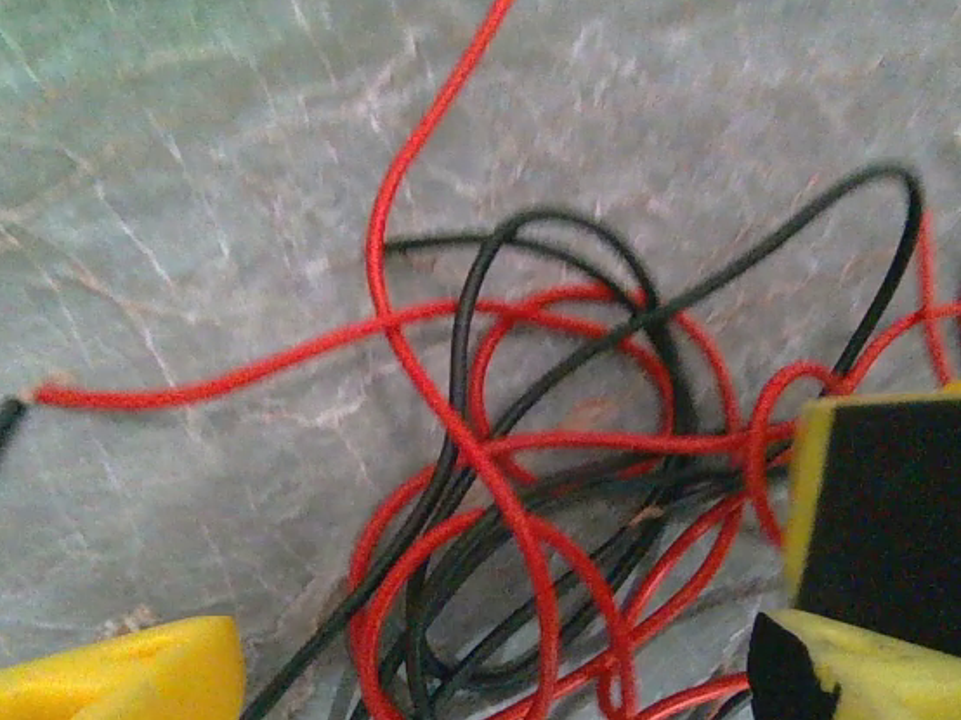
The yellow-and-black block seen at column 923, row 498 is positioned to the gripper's right.
